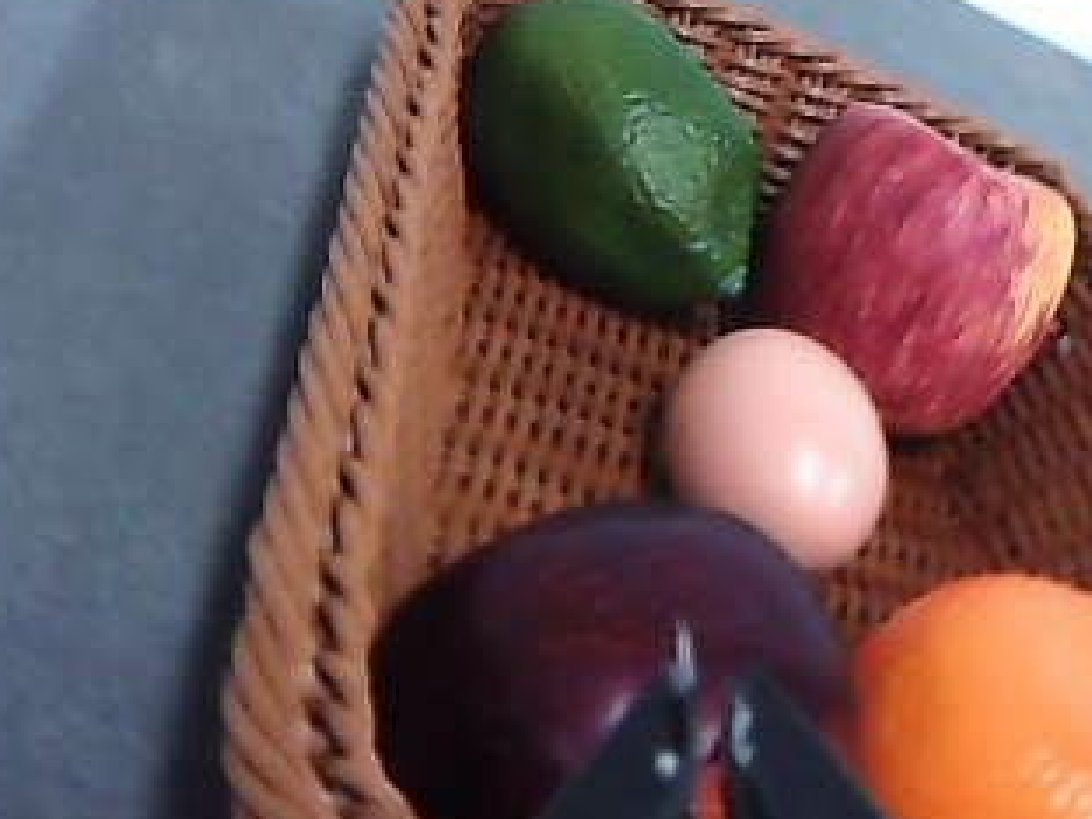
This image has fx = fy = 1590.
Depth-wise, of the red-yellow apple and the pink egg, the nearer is the pink egg.
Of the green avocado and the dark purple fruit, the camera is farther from the green avocado.
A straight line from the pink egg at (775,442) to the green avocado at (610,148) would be 8.4 cm long.
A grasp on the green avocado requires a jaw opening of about 8.1 cm.
